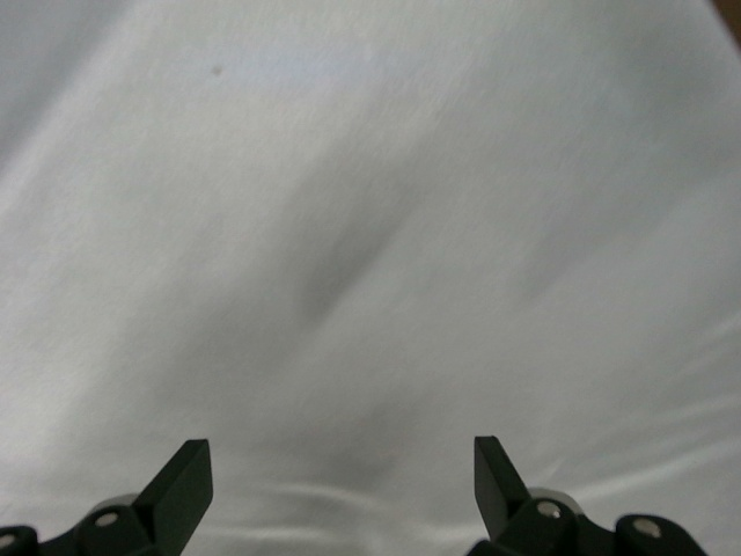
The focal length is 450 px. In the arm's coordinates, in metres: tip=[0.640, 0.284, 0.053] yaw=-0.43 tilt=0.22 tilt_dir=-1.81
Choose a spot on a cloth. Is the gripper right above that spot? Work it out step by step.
Cloth: pixel (371, 233)
Where the gripper would land: (344, 366)
Offset right in the image ~ 0.013 m
Offset up in the image ~ 0.065 m
Image right, in the arm's axes = (cos(yaw), sin(yaw)) = (cos(-0.43), sin(-0.43)) = (0.909, -0.417)
Image up, in the arm's axes = (-sin(yaw), cos(yaw)) = (0.417, 0.909)
Move = offset right * image right + offset up * image up = 0.013 * (0.909, -0.417) + 0.065 * (0.417, 0.909) = (0.039, 0.054) m
Target = tip + move = (0.640, 0.284) + (0.039, 0.054) = (0.679, 0.338) m
Distance to move = sqrt(0.039**2 + 0.054**2) = 0.067 m
Lined up (within 0.02 m)? 0.067 >= 0.02, so no
